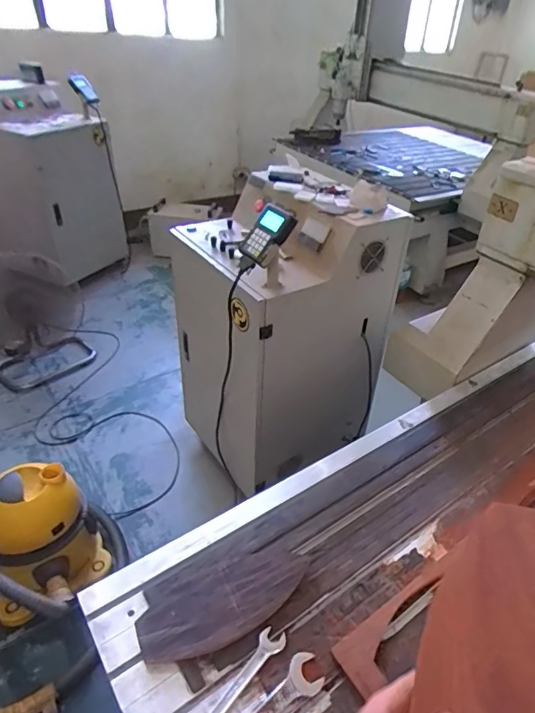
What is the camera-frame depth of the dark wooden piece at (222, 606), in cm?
78.0
